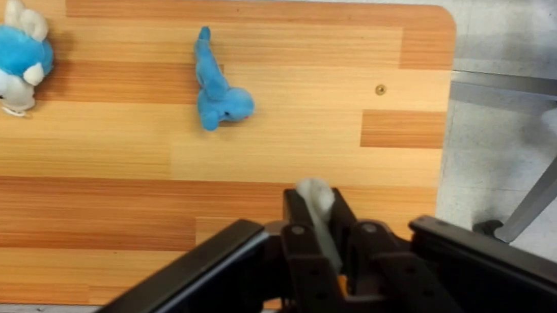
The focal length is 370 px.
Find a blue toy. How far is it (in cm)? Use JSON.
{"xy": [215, 87], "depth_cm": 25.4}
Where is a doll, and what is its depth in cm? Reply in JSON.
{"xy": [314, 189], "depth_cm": 16.2}
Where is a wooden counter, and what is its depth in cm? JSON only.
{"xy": [83, 210], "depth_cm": 32.0}
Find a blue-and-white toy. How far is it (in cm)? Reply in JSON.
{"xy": [17, 52], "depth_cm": 26.1}
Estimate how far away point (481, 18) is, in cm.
80.7
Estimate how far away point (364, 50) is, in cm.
29.4
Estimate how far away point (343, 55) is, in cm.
29.5
